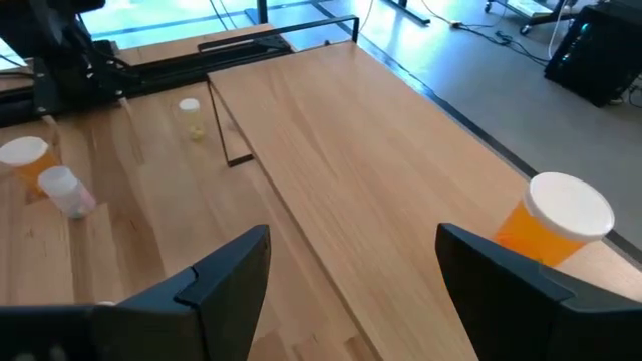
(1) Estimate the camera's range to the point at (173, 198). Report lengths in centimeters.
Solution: Maybe 42.3 cm.
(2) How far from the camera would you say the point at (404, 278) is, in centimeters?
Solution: Looks like 21.6 cm.
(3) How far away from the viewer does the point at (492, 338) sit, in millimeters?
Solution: About 77 mm from the camera.
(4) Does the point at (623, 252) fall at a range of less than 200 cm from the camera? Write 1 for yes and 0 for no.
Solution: 1
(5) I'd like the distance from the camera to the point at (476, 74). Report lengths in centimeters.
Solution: Its depth is about 218.3 cm.
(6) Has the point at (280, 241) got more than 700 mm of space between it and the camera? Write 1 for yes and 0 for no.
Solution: 0
